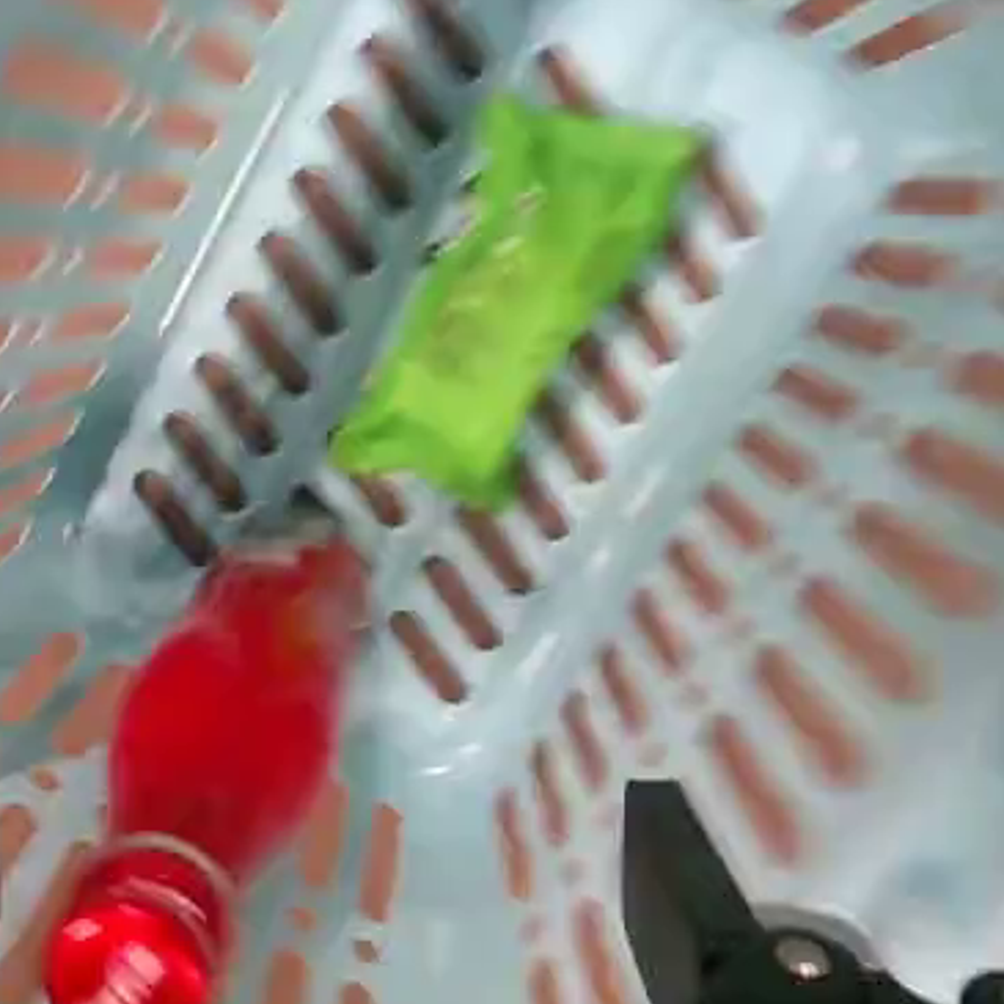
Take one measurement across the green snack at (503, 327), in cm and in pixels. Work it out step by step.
Physical size ≈ 11.6 cm
Endpoints: (430, 485), (604, 114)
Size in the image = √((604 − 430)² + (485 − 114)²) = 410 px
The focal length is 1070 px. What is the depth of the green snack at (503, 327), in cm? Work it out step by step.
Distance = focal length × physical size ÷ size in the image = 1070 × 11.6 ÷ 410 = 30.3 cm
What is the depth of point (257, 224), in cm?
32.8
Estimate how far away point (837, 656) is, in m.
0.22
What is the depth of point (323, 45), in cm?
31.3
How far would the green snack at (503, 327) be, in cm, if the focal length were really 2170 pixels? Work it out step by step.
Distance = focal length × physical size ÷ size in the image = 2170 × 11.6 ÷ 410 = 61.4 cm
